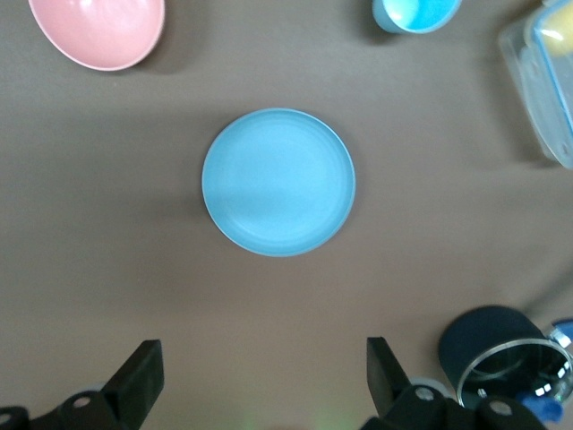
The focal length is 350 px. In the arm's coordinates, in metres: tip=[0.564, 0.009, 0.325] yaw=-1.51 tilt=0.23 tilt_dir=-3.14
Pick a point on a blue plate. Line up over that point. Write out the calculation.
Blue plate: at (279, 183)
Where the gripper would land: (281, 177)
Gap right in the picture ≈ -0.001 m
Gap up in the picture ≈ -0.007 m
Picture right, in the arm's axes = (cos(yaw), sin(yaw)) = (cos(-1.51), sin(-1.51)) = (0.061, -0.998)
Picture up, in the arm's axes = (-sin(yaw), cos(yaw)) = (0.998, 0.061)
Move = gap right · picture right + gap up · picture up = -0.001 · (0.061, -0.998) + (-0.007) · (0.998, 0.061) = (-0.007, 0.001) m
Goal = tip + move = (0.564, 0.009) + (-0.007, 0.001) = (0.557, 0.010) m
Length of the move = √((-0.007)² + 0.001²) = 0.007 m
Lined up already (within 0.02 m)? 0.007 < 0.02, so yes
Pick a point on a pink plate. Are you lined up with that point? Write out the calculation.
Pink plate: at (106, 35)
Where the gripper would land: (281, 177)
Gap right in the picture ≈ -0.200 m
Gap up in the picture ≈ 0.176 m
Picture right, in the arm's axes = (cos(yaw), sin(yaw)) = (cos(-1.51), sin(-1.51)) = (0.061, -0.998)
Picture up, in the arm's axes = (-sin(yaw), cos(yaw)) = (0.998, 0.061)
Move = gap right · picture right + gap up · picture up = -0.200 · (0.061, -0.998) + 0.176 · (0.998, 0.061) = (0.163, 0.210) m
Goal = tip + move = (0.564, 0.009) + (0.163, 0.210) = (0.727, 0.219) m
Length of the move = √(0.163² + 0.210²) = 0.266 m
Lined up (within 0.02 m)? 0.266 ≥ 0.02, so no
